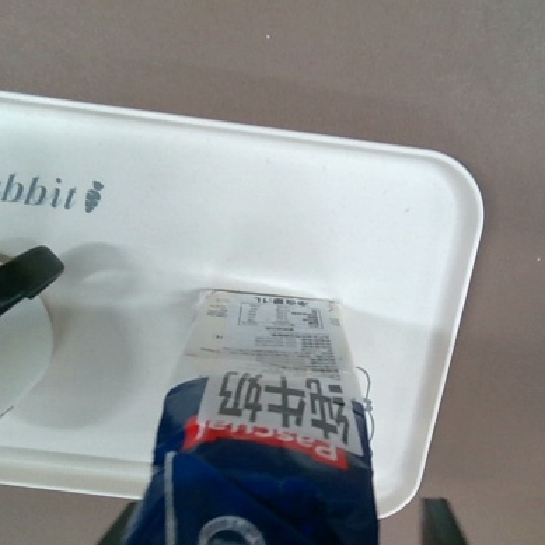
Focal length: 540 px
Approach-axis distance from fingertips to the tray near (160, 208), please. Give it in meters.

Around 0.12 meters forward.

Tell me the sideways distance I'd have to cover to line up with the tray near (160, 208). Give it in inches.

Roughly 3 inches to the left.

